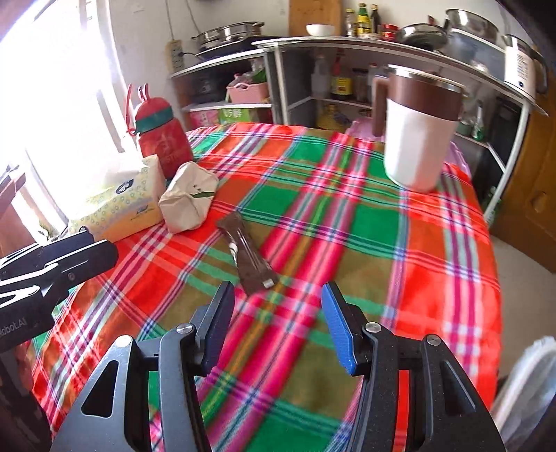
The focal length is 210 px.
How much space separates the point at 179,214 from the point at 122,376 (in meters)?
0.163

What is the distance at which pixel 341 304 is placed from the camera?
0.092 metres

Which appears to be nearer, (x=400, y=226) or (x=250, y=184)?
(x=400, y=226)

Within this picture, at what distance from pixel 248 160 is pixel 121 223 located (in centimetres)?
18.7

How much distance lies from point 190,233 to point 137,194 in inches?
2.91

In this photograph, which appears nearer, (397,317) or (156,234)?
(397,317)

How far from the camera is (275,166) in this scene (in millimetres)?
263

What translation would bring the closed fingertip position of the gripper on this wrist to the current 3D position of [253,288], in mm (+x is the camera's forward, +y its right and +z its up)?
(24, -18, -3)

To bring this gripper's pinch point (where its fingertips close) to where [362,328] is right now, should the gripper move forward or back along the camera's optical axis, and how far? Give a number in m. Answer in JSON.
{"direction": "back", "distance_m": 0.055}

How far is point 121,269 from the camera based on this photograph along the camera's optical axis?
182mm

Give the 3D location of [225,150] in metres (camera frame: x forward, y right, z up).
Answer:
(0.318, -0.081, 0.134)

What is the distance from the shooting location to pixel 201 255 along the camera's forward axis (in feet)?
0.595

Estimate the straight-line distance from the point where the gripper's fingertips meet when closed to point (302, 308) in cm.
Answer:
2.4

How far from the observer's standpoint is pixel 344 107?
96.5 cm

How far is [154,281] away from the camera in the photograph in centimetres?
16.8

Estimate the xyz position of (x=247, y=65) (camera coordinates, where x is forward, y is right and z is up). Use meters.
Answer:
(0.819, -0.143, 0.842)

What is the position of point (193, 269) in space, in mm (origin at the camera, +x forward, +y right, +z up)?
(172, -71, -30)

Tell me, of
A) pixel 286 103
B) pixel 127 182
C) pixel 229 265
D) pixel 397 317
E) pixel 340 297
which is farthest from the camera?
pixel 286 103

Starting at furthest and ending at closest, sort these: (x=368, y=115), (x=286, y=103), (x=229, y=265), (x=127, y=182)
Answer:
(x=368, y=115) → (x=286, y=103) → (x=127, y=182) → (x=229, y=265)

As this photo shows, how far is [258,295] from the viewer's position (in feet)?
0.491

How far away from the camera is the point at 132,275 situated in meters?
0.175

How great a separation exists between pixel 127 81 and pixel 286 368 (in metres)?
1.361

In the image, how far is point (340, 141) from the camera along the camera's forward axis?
0.285 metres

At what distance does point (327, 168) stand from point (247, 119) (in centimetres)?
94.1

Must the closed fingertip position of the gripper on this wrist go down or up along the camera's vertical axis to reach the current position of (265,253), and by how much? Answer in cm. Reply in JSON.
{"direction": "up", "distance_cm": 2.1}

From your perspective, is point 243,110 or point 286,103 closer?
point 286,103

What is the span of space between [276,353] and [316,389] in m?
0.035
